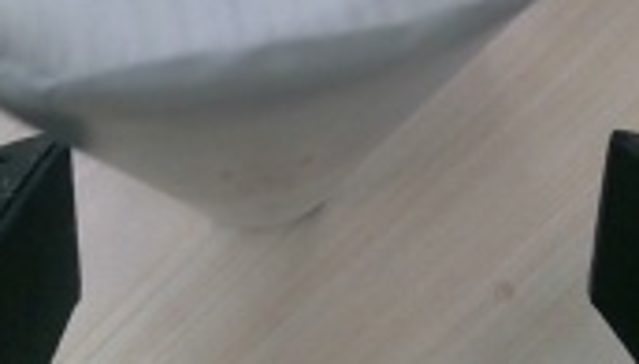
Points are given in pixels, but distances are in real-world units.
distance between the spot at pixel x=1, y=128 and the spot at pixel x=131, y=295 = 0.067 m
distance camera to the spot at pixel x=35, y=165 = 0.090 m
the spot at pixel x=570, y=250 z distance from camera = 0.260 m
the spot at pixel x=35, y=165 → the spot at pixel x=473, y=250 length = 0.186 m
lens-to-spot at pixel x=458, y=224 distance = 0.258 m
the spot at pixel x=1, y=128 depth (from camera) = 0.249 m
